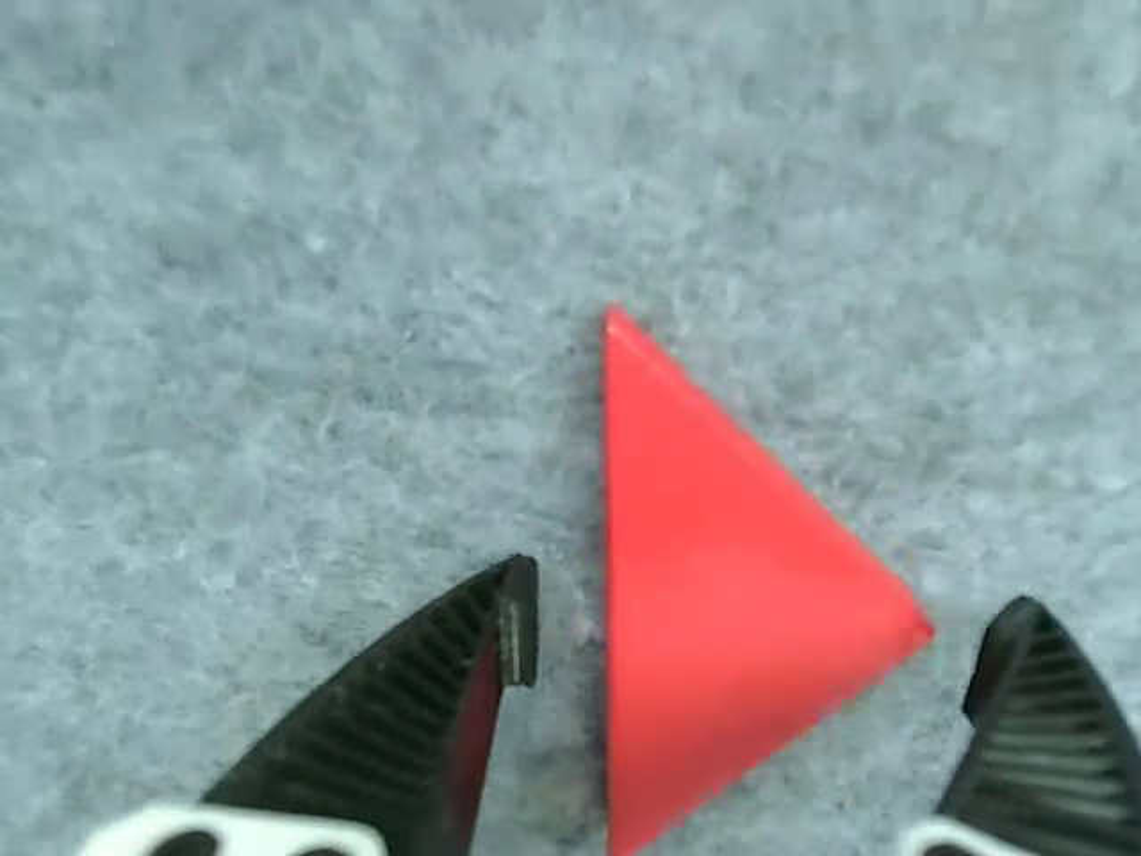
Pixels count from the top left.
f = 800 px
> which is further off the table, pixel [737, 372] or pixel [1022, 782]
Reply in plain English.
It's pixel [1022, 782].
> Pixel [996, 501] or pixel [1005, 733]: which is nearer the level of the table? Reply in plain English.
Pixel [996, 501] is lower.
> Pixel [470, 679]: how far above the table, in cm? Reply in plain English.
Its height is 2.7 cm.
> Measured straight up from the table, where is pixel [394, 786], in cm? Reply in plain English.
Its height is 4.4 cm.
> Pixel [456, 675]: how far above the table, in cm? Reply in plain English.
It's 2.6 cm up.
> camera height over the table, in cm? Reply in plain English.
It's 10.6 cm up.
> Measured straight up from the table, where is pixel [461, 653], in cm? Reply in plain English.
It's 2.2 cm up.
